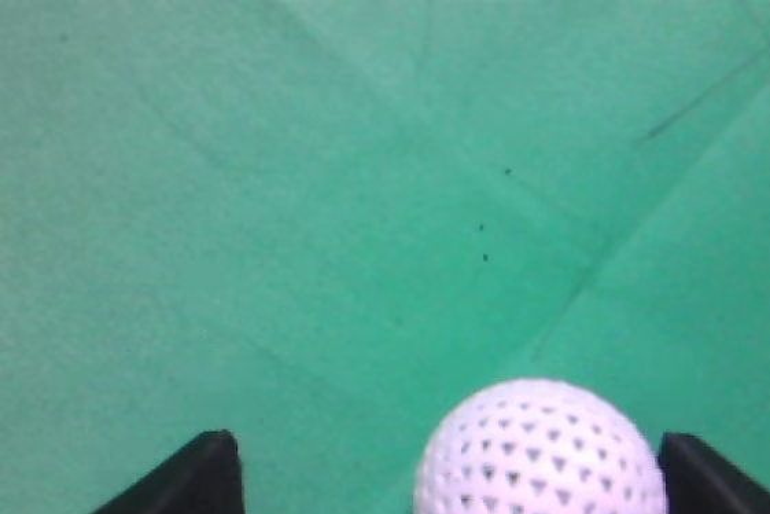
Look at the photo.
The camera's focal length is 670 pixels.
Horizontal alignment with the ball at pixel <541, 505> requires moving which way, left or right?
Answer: Right
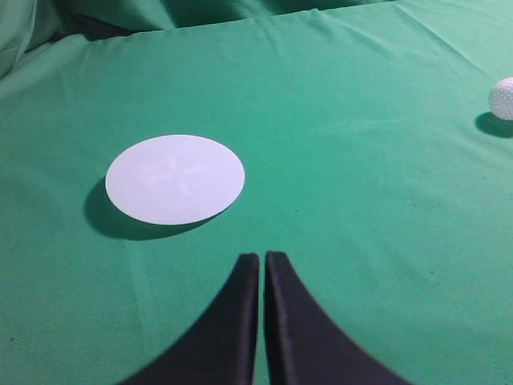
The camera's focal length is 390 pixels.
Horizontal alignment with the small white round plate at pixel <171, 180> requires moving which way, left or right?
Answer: Left
